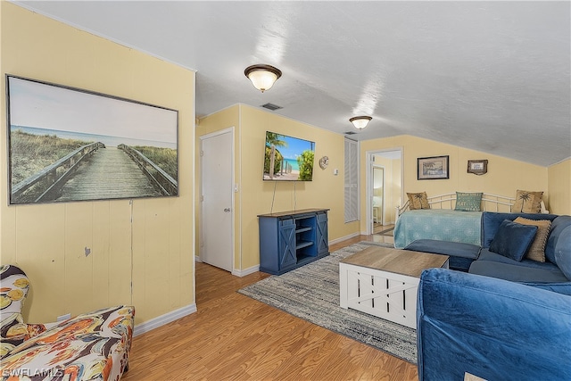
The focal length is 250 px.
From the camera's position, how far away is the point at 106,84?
1991 millimetres

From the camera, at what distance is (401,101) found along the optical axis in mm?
2732

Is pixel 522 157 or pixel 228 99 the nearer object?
pixel 228 99

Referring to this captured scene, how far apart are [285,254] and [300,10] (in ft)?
9.84

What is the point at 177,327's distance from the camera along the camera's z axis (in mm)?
2275

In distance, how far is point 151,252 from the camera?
2.26 m

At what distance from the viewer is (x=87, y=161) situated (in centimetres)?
187

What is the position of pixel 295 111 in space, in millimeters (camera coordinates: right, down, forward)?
(166, -1282, 3965)

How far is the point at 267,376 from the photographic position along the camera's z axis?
1.65 meters

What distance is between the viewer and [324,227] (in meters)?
4.43

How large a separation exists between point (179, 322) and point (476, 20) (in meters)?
3.06

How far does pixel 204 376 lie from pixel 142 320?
2.98 feet

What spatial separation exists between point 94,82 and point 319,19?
1780mm

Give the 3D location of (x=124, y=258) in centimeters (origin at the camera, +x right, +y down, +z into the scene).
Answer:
(-138, 58, 210)

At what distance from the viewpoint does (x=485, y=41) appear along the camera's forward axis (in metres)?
1.28

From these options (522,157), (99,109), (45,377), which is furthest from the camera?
(522,157)

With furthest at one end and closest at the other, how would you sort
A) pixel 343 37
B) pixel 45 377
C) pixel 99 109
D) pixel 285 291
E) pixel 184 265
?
pixel 285 291, pixel 184 265, pixel 99 109, pixel 343 37, pixel 45 377

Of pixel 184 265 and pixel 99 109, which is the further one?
pixel 184 265

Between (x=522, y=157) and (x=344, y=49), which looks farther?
(x=522, y=157)

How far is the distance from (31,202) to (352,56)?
2.48 metres

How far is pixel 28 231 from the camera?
1648 mm

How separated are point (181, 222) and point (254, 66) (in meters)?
1.70

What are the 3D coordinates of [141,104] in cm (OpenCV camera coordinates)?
(-128, -76, 218)
